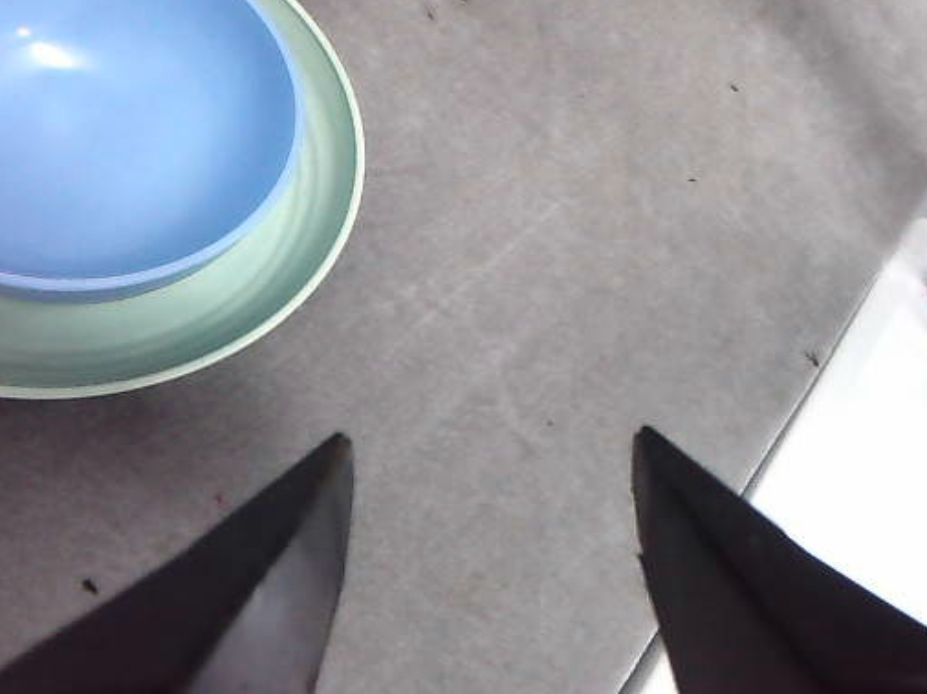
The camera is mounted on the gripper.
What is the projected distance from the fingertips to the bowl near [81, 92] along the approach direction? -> Approximately 19.1 cm.
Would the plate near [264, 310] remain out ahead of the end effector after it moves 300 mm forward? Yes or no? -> No.
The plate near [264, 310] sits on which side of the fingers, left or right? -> Left.
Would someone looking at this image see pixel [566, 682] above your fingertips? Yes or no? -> No.
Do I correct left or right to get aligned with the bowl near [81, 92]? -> Left.
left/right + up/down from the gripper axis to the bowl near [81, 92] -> Left 14.7 cm, up 2.2 cm.
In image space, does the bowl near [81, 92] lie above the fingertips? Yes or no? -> Yes.
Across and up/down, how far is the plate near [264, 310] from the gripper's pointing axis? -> Left 7.5 cm, down 3.9 cm.
